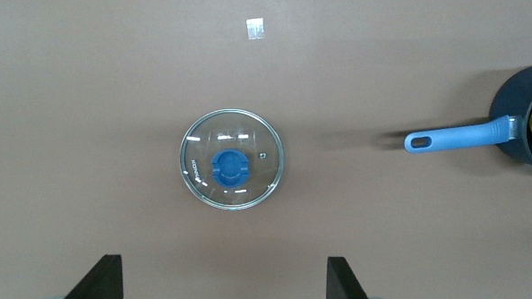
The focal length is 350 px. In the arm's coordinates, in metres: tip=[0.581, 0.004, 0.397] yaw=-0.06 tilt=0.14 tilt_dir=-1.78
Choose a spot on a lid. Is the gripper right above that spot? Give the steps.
Lid: at (232, 150)
Going straight down, the gripper lands at: (246, 114)
Gap right in the picture ≈ -0.022 m
Gap up in the picture ≈ -0.050 m
Picture right, in the arm's axes = (cos(yaw), sin(yaw)) = (cos(-0.06), sin(-0.06)) = (0.998, -0.060)
Picture up, in the arm's axes = (-sin(yaw), cos(yaw)) = (0.060, 0.998)
Move = gap right · picture right + gap up · picture up = -0.022 · (0.998, -0.060) + (-0.050) · (0.060, 0.998) = (-0.025, -0.049) m
Goal = tip + move = (0.581, 0.004) + (-0.025, -0.049) = (0.556, -0.045) m
Distance to move = √((-0.025)² + (-0.049)²) = 0.055 m
Lined up (within 0.02 m)? 0.055 ≥ 0.02, so no
